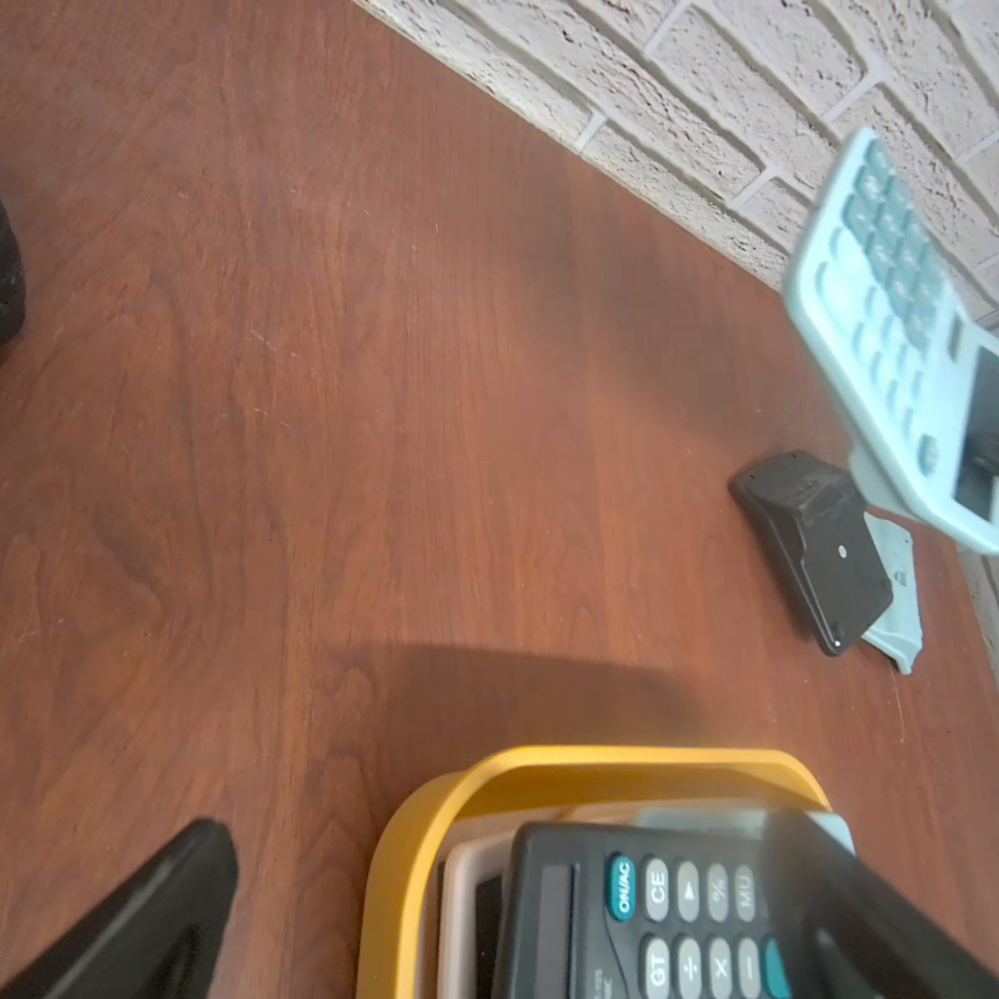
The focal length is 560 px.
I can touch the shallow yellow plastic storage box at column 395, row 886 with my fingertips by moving 34 mm to the left, 91 mm down and 47 mm forward.
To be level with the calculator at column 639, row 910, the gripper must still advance 45 mm.
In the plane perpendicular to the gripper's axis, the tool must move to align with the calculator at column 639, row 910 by 44 mm to the right and 100 mm down.
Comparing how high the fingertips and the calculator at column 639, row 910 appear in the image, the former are higher.
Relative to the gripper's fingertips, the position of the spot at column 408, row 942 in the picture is lower.
